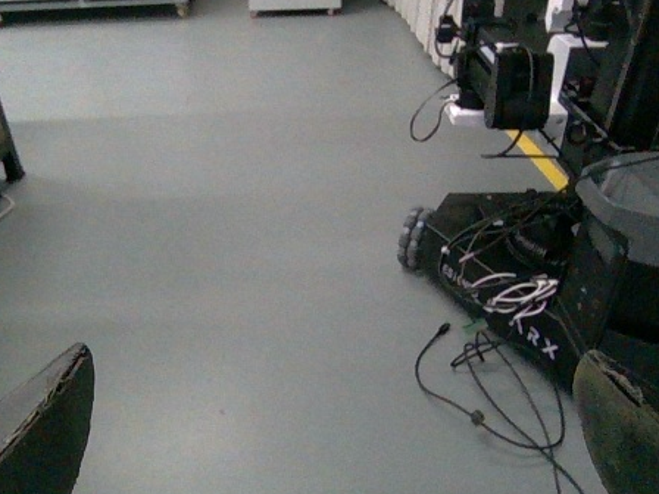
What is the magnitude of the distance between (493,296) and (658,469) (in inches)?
42.17

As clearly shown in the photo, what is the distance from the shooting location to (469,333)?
3.853ft

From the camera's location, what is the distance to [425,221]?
4.270ft

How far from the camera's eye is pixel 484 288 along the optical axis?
1134 millimetres

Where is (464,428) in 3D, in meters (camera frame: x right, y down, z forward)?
(0.217, 0.295, 0.973)

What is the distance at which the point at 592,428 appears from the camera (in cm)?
9.9

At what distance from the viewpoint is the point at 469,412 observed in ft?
3.300

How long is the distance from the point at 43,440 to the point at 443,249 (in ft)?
3.848

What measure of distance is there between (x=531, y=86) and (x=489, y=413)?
534 mm

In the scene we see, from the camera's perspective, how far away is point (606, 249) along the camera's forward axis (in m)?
0.880

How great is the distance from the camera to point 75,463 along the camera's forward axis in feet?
0.296

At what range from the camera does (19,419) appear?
0.248ft

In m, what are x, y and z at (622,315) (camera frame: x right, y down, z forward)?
(0.431, 0.101, 0.894)

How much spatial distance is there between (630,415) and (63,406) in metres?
0.083

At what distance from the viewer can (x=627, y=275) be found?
86.5cm

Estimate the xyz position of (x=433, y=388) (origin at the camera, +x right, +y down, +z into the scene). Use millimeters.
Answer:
(181, 250, 1051)

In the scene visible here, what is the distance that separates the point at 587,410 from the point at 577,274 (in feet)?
3.014
